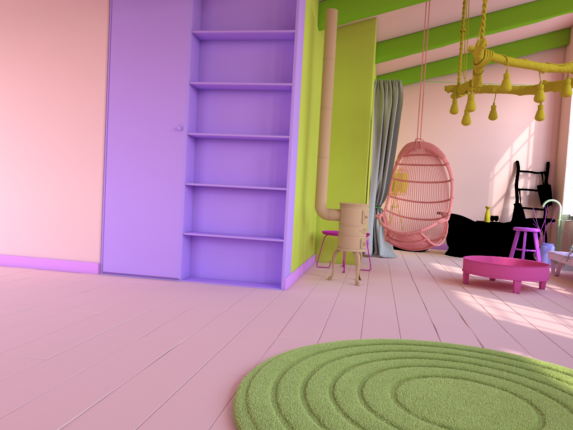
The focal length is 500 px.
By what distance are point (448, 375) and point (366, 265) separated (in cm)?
423

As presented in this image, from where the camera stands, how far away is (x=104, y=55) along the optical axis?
4.77 metres

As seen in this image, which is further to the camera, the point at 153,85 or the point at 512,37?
the point at 512,37

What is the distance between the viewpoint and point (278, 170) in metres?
4.75

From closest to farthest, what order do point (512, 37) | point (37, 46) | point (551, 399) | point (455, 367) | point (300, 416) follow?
point (300, 416)
point (551, 399)
point (455, 367)
point (37, 46)
point (512, 37)

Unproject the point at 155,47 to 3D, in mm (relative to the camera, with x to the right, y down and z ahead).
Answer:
(-1224, -1624, 4649)

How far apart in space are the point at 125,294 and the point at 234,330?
1.29 meters

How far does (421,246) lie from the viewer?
5.81 m

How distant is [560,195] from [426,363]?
7.58 meters

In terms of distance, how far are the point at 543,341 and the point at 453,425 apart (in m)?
1.78

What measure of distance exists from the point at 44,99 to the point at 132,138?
1030mm

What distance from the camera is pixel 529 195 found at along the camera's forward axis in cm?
921

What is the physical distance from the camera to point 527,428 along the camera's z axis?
1.86 m

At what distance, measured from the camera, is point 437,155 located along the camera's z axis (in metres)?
5.95

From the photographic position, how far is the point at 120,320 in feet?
10.5

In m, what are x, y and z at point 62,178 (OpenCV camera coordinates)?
(-2.21, -0.42, 4.90)

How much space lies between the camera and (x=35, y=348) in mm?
2584

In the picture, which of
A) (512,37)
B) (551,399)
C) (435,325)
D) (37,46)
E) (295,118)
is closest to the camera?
(551,399)

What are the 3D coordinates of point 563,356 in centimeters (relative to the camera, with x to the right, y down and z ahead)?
(165, 81, 296)

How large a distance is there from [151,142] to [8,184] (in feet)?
5.29

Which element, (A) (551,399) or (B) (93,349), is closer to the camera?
(A) (551,399)

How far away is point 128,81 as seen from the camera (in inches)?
186
